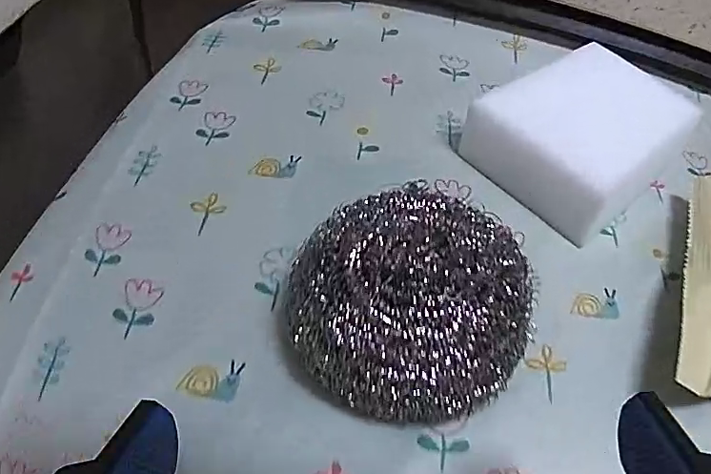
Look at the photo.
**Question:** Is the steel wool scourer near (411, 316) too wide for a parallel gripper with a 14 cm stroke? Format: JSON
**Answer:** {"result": false}

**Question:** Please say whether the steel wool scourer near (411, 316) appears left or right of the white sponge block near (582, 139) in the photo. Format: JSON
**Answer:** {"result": "left"}

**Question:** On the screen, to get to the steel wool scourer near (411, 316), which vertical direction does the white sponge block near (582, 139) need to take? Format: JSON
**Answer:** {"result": "down"}

